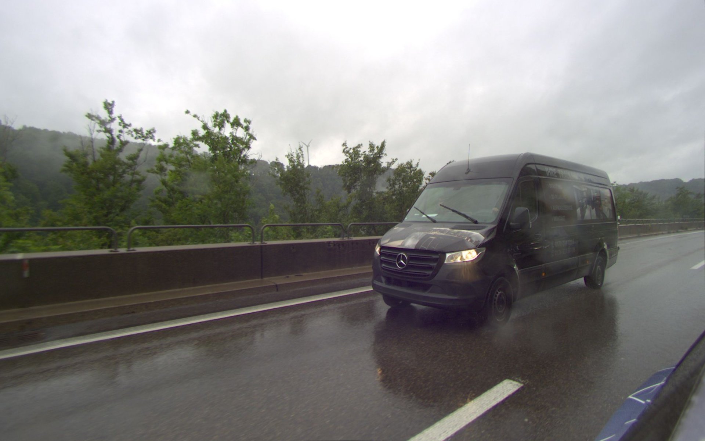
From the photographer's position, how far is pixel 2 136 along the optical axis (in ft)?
51.9

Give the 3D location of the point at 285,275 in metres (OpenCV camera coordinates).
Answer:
(-1.37, 1.23, 7.97)

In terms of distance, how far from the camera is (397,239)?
5.65 m

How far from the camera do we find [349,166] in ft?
60.8

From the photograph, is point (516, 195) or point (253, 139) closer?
point (516, 195)

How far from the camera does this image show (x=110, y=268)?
19.5ft

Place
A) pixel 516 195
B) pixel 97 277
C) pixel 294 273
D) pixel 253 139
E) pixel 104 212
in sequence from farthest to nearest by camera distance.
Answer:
pixel 253 139, pixel 104 212, pixel 294 273, pixel 97 277, pixel 516 195

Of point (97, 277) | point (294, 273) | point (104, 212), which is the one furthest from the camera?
point (104, 212)

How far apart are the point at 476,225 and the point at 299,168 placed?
12951mm

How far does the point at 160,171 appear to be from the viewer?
743 inches

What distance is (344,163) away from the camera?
19499mm

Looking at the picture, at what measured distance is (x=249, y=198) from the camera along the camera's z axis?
48.9ft

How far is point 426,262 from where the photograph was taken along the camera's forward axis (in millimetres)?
5073

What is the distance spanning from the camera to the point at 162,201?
1868 centimetres

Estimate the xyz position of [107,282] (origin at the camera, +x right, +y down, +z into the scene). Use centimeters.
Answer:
(-389, 102, 588)

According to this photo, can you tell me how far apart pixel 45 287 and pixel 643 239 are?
95.8 feet

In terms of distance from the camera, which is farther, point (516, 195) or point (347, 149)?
point (347, 149)

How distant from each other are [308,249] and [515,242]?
4666 mm

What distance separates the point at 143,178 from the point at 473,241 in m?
17.7

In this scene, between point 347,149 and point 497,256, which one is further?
point 347,149

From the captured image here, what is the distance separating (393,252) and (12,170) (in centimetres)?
2032

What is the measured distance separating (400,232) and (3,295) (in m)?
5.72

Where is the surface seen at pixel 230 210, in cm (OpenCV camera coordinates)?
(-503, -25, 1569)
